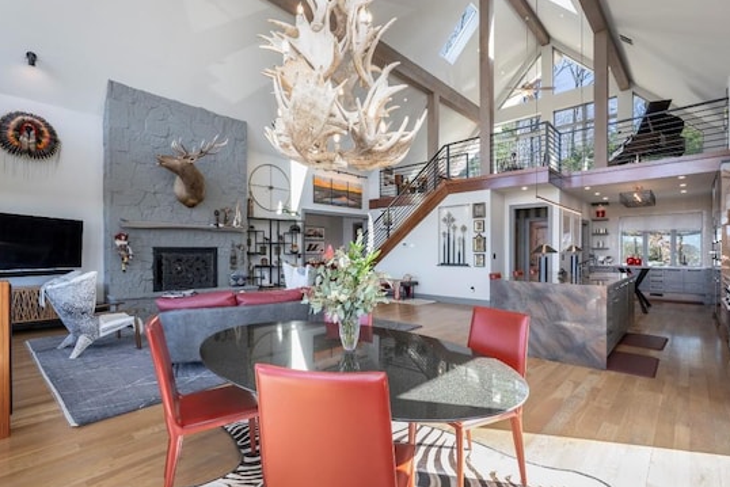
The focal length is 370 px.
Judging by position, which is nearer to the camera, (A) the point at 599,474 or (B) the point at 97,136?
(A) the point at 599,474

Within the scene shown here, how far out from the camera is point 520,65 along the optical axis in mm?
12576

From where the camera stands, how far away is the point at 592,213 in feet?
33.4

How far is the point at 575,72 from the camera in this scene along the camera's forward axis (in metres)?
11.4

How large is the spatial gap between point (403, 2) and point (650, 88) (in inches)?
283

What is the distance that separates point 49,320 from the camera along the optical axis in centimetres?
619

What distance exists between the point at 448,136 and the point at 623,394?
35.1 ft

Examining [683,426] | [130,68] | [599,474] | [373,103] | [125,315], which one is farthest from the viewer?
[130,68]

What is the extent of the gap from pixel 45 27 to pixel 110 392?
17.9 ft

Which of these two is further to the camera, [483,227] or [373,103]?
[483,227]

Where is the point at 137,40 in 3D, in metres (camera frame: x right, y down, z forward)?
(-3.66, -3.31, 6.36)

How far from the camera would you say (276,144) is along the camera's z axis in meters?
3.90

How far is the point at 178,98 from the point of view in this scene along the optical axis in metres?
7.50

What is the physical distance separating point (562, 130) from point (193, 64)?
34.4 ft

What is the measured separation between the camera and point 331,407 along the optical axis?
3.46 feet

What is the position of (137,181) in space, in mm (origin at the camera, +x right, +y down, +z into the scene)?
(-4116, -1137, 7134)

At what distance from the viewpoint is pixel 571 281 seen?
4524 millimetres

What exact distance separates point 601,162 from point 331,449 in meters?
8.07

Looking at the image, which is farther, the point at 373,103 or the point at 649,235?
the point at 649,235

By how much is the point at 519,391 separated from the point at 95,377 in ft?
13.4

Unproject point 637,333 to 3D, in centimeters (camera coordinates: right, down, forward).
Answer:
(425, 140, 551)

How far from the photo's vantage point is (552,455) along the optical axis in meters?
2.28

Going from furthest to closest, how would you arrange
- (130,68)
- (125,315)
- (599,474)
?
(130,68), (125,315), (599,474)
